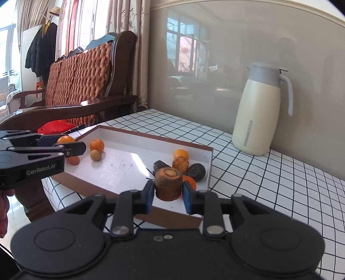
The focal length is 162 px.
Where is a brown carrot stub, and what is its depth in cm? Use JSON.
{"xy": [168, 183], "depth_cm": 13.2}
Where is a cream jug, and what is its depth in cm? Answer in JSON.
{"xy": [256, 112], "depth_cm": 39.0}
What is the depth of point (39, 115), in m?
0.42
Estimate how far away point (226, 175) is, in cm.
35.7
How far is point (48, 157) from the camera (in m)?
0.12
